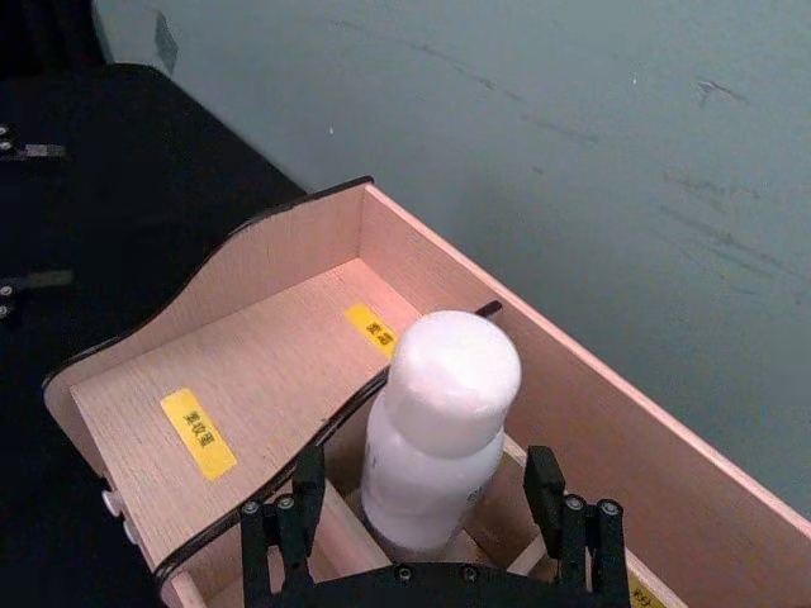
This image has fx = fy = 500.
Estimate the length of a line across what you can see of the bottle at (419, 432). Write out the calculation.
Real span ≈ 4.1 cm
Endpoints: (369, 420), (501, 454)
Apparent span = √((501 - 369)² + (454 - 420)²) = 136 px
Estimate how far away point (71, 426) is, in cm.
24.4
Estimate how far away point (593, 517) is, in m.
0.13
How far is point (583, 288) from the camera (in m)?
0.31
